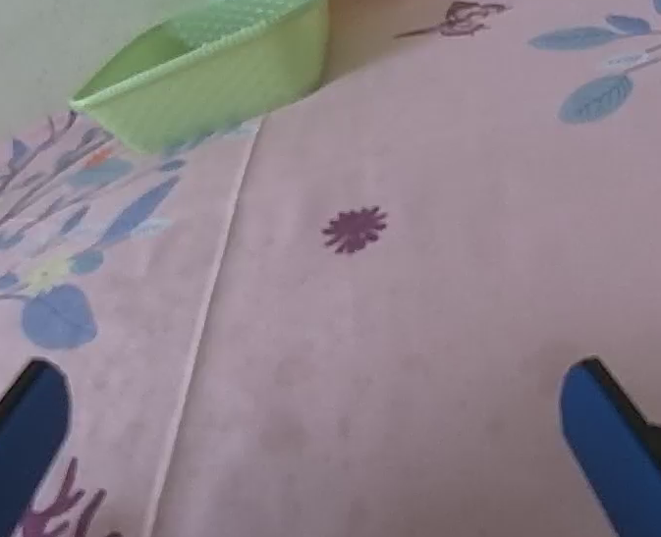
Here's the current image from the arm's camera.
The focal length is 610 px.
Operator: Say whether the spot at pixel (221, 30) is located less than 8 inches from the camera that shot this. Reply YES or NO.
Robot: NO
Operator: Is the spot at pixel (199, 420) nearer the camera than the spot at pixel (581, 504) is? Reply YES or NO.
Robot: NO
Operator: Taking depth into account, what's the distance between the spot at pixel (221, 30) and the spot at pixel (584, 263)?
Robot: 15.3 inches
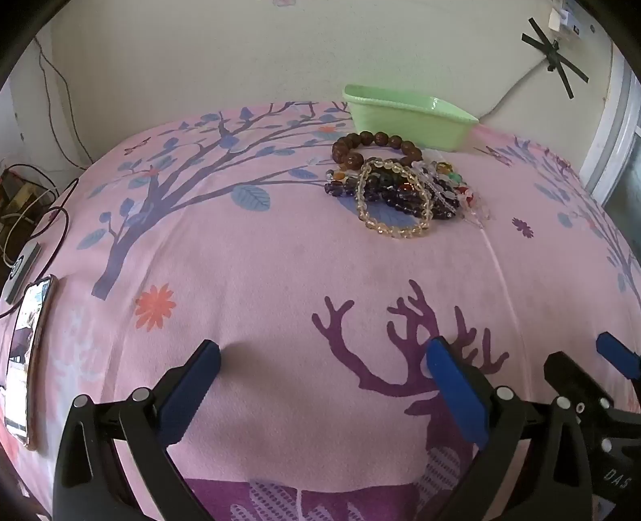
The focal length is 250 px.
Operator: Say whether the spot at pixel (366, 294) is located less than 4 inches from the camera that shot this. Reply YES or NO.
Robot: NO
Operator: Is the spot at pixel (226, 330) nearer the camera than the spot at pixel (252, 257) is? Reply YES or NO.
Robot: YES
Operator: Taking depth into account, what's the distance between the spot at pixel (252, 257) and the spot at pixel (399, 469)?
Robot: 5.6 inches
